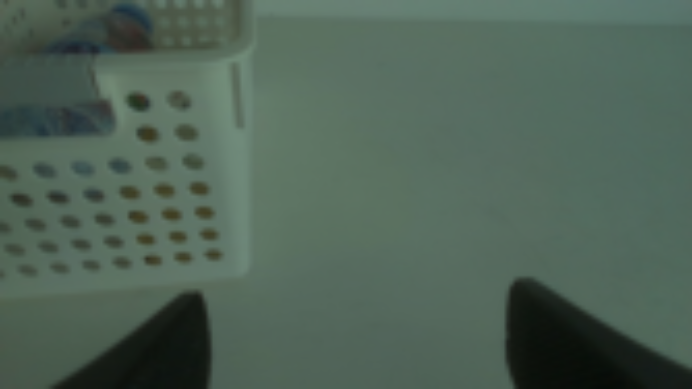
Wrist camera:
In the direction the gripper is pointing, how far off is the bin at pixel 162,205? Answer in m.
0.122 metres
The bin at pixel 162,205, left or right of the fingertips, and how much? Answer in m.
0.093 metres to the left
